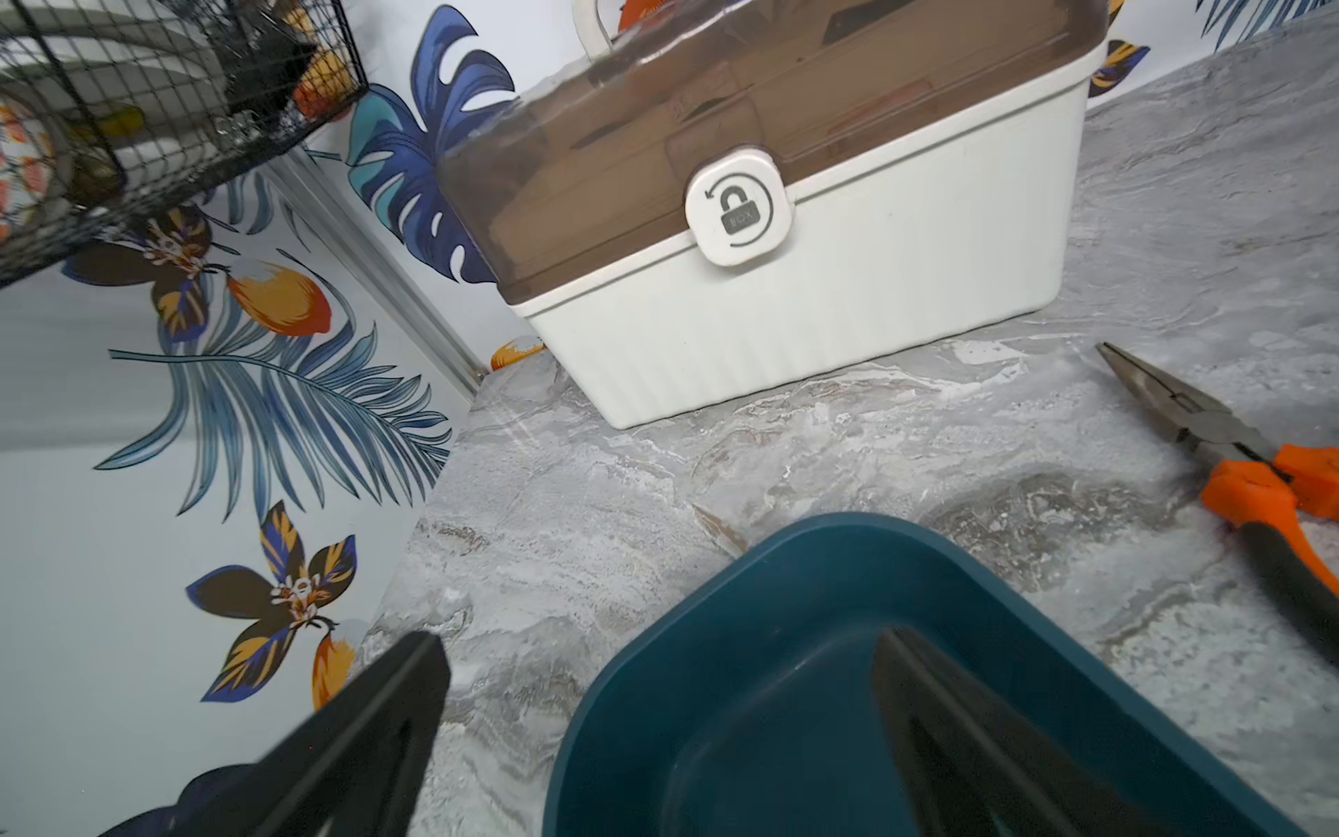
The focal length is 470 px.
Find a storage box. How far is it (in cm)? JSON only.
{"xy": [909, 109], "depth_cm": 21.1}
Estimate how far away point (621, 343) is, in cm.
31.2
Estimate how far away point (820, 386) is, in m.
0.321
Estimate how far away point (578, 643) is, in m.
0.271
